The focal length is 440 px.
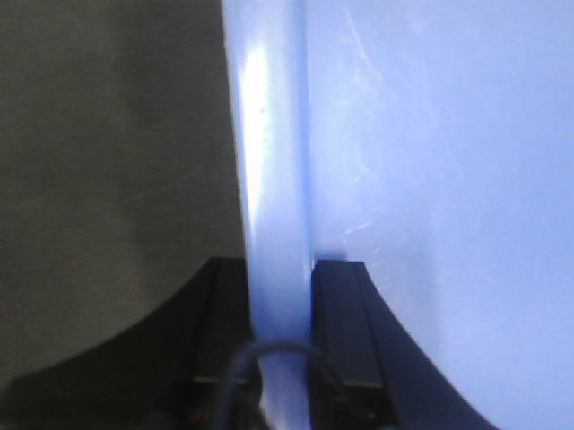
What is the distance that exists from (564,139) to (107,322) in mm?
283

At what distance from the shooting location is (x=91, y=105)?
0.303m

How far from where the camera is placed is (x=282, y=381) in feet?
0.321

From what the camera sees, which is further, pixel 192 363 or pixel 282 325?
pixel 282 325

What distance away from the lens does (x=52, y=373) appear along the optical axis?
6.4cm

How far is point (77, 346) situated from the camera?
0.999ft

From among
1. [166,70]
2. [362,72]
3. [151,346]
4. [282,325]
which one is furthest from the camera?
[166,70]

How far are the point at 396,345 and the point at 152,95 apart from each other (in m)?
0.264

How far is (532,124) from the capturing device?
13.3 centimetres

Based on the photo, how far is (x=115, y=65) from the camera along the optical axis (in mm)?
300

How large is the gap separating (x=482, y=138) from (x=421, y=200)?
0.025 metres

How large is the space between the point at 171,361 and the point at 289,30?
0.068 metres

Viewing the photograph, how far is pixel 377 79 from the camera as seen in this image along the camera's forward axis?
12.8cm

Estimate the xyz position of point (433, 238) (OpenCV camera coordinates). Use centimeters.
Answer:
(5.0, 1.4, 14.2)

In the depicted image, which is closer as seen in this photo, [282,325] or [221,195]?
[282,325]

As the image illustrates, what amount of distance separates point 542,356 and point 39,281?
29.2 cm

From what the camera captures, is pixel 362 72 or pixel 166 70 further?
pixel 166 70

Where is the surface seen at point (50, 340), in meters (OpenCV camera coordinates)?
(-0.153, 0.099, 0.303)

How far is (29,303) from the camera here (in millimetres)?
302

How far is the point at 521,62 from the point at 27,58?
0.298 metres

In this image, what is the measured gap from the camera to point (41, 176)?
0.986 feet

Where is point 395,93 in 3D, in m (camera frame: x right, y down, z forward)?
(0.034, -0.029, 0.128)

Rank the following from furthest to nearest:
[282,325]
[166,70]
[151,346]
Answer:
1. [166,70]
2. [282,325]
3. [151,346]
